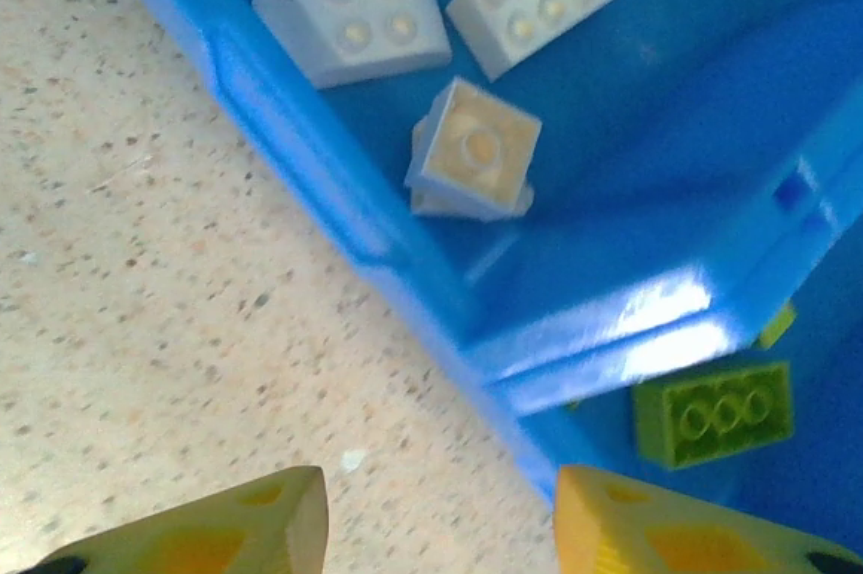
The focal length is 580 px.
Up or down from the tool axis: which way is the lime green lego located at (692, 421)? For pointing at the lime green lego located at (692, 421), the required vertical shift in the gripper's own frame is down.
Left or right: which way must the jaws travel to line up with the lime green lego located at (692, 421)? With respect to the fingers, the lime green lego located at (692, 421) is located on the right.
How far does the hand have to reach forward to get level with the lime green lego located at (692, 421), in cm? The approach-axis offset between the TCP and the lime green lego located at (692, 421) is 11.2 cm.
